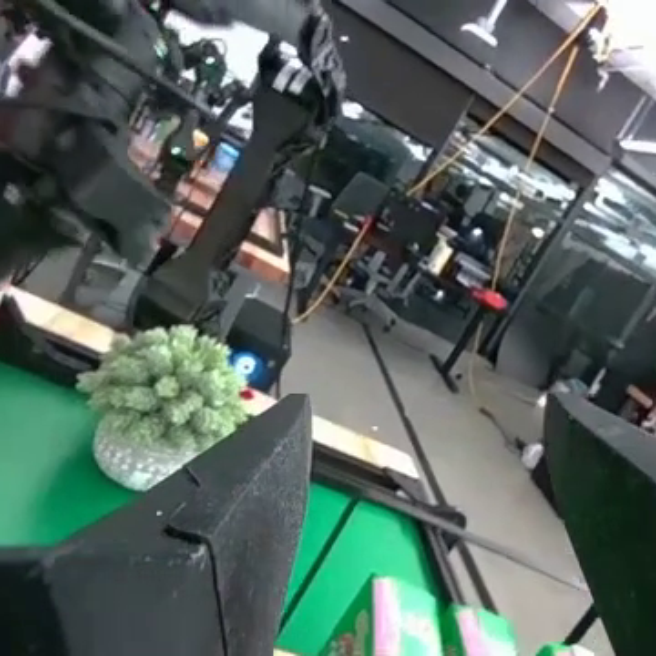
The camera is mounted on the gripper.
- What distance separates the patterned pot at pixel (164, 394) from the camera (cm)? Answer in a sentence.
- The depth is 48.9 centimeters.
- L/R offset to the patterned pot at pixel (164, 394) from the tips (cm)? Tell me briefly.
- Around 19.4 centimeters left.
